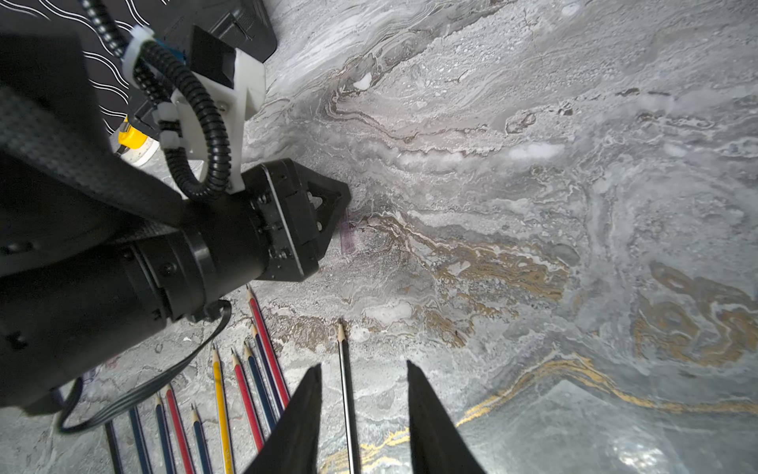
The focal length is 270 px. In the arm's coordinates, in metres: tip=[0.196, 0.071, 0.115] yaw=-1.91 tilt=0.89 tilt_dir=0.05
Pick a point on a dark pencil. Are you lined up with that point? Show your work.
Dark pencil: pixel (138, 433)
Spot straight below the gripper: (434, 357)
Offset right in the image: about -0.335 m
Offset up in the image: about -0.087 m
Image right, in the arm's axes = (cos(yaw), sin(yaw)) = (cos(-1.91), sin(-1.91)) = (-0.333, -0.943)
Image up, in the arm's axes = (-sin(yaw), cos(yaw)) = (0.943, -0.333)
Move = offset right * image right + offset up * image up = -0.335 * (-0.333, -0.943) + (-0.087) * (0.943, -0.333) = (0.030, 0.345) m
Target = tip + move = (0.196, 0.071) + (0.030, 0.345) = (0.226, 0.416) m
Length of the move = sqrt(0.030^2 + 0.345^2) = 0.346 m
Lined up (within 0.02 m)? 0.346 >= 0.02, so no
